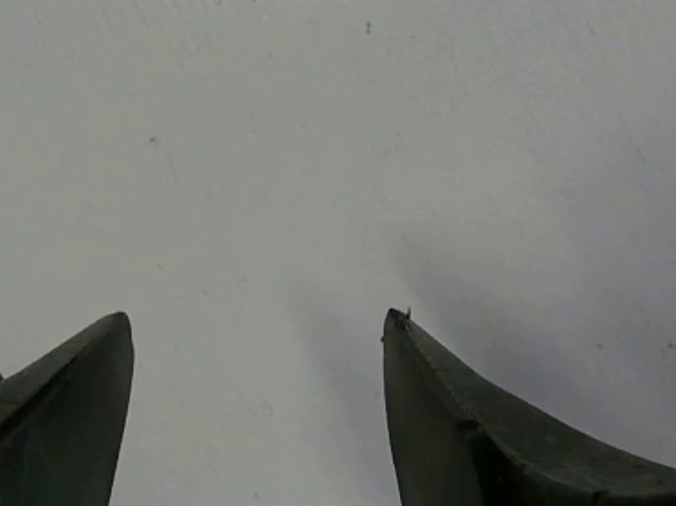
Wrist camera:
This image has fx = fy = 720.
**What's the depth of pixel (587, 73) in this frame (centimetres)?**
Depth: 17.8 centimetres.

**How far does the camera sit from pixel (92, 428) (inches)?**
It's 4.6 inches away.

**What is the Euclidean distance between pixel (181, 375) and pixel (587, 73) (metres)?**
About 0.170 metres apart.

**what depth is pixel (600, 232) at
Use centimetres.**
19.1 centimetres, roughly.

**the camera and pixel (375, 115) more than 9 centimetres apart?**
yes

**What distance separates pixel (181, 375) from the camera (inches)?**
The camera is 10.4 inches from pixel (181, 375).

